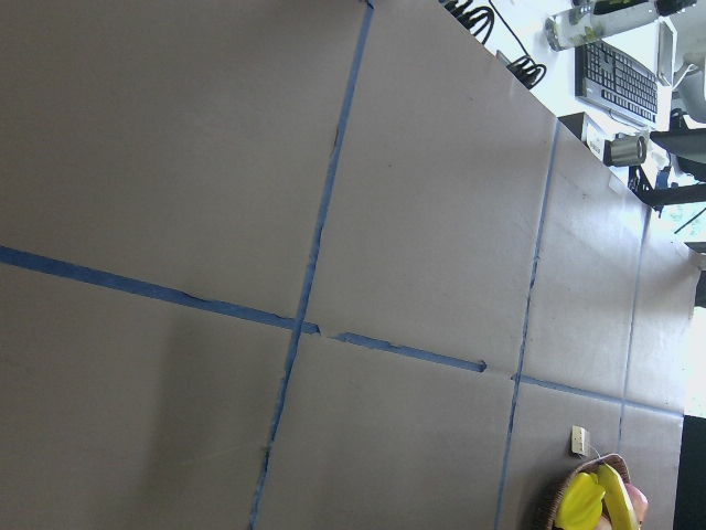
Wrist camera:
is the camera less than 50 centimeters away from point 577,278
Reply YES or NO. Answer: NO
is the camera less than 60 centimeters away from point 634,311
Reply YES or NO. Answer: NO
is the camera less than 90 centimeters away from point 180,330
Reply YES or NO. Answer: YES
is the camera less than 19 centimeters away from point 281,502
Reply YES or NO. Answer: NO
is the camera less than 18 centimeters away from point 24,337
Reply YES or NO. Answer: NO
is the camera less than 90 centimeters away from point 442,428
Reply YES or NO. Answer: YES
